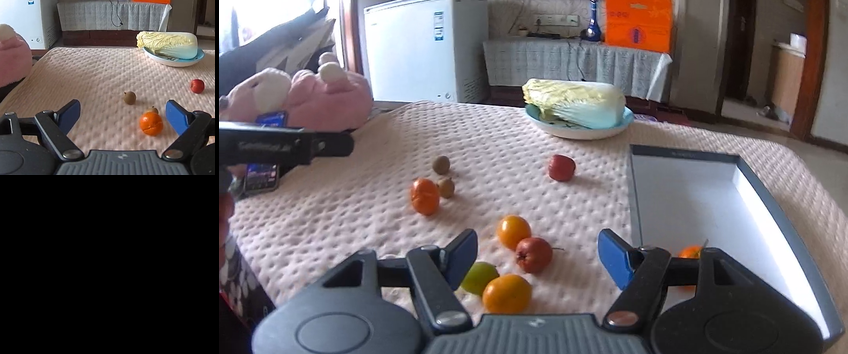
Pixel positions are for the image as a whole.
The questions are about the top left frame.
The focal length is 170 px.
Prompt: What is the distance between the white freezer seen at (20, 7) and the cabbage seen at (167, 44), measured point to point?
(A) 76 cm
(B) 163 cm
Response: B

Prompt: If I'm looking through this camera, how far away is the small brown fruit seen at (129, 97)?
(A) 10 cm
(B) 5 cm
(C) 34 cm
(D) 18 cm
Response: C

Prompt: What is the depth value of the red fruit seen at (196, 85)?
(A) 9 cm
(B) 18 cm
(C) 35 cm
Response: C

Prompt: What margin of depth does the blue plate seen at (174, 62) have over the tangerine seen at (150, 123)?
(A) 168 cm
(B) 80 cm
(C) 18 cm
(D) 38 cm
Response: C

